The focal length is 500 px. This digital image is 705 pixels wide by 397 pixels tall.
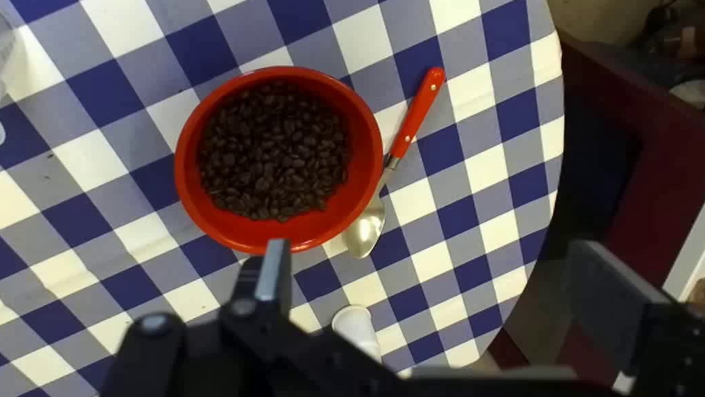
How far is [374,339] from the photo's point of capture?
544mm

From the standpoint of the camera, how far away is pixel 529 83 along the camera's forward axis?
0.477m

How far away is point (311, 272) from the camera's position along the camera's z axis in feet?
1.711

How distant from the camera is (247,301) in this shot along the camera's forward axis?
11.4cm

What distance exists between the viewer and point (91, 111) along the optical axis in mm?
385

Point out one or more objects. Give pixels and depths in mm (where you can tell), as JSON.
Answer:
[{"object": "spoon", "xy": [418, 113], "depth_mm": 452}, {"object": "red bowl", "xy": [269, 232]}, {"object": "white shaker", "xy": [355, 327], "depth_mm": 538}, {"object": "checked table", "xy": [86, 262], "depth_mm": 447}]

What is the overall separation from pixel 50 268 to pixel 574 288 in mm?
446

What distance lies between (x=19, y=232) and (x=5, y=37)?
17.9 centimetres

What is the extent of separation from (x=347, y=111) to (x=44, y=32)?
228mm

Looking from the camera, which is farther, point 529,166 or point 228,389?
point 529,166

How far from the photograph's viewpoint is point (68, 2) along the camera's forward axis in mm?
344

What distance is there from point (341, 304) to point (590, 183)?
0.653 metres

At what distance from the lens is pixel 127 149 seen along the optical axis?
1.335 ft

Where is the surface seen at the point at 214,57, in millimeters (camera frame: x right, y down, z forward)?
(-109, -111, 390)

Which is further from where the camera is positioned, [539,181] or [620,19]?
[620,19]

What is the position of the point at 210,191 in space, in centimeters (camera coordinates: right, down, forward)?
(-12.0, -0.6, 41.5)

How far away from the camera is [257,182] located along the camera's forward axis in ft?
1.381

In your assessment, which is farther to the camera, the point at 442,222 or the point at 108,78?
the point at 442,222
